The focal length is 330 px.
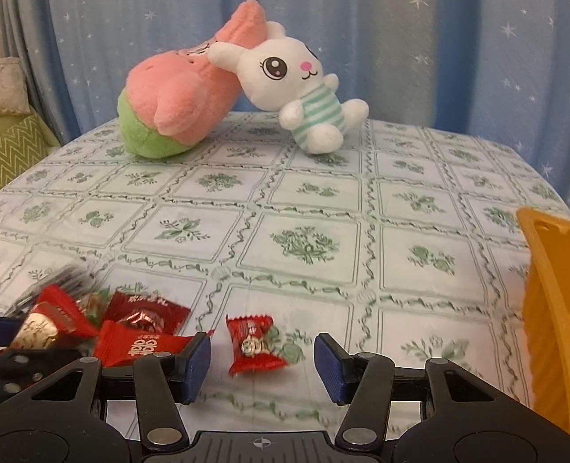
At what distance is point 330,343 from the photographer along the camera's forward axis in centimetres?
11.9

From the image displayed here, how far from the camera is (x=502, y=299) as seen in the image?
203 mm

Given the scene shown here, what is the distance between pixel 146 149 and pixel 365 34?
450 millimetres

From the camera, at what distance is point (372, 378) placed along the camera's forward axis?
0.079 m

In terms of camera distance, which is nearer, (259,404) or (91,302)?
(259,404)

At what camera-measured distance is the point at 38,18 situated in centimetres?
78.8

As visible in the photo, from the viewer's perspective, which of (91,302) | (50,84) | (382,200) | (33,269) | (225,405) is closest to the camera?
(225,405)

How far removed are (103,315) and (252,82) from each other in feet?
0.922

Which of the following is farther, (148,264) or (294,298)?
(148,264)

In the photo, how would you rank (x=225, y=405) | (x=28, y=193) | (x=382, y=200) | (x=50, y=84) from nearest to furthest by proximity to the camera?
(x=225, y=405) < (x=382, y=200) < (x=28, y=193) < (x=50, y=84)

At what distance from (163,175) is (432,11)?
47.5cm

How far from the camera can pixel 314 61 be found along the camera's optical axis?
14.41 inches

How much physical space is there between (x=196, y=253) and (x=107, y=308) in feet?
0.264

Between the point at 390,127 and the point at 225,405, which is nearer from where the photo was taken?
the point at 225,405

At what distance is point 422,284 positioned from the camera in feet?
0.713

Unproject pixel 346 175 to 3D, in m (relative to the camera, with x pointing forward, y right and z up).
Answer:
(0.351, 0.066, 0.060)

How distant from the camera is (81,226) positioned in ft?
0.910

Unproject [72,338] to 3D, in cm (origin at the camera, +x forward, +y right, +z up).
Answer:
(15.1, -11.7, -5.7)

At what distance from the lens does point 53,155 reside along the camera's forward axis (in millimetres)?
456

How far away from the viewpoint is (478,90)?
0.513 meters

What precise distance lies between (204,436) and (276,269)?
17.8 centimetres

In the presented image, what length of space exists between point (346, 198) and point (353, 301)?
0.126m

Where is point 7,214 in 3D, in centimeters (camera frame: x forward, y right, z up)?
(30.4, -33.7, 2.9)
